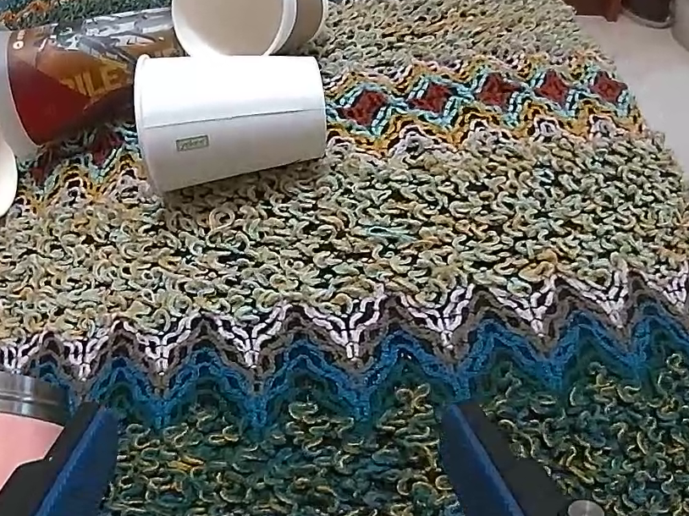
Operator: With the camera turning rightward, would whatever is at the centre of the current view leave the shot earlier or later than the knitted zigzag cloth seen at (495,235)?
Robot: earlier
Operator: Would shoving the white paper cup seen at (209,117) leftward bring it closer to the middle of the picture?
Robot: no
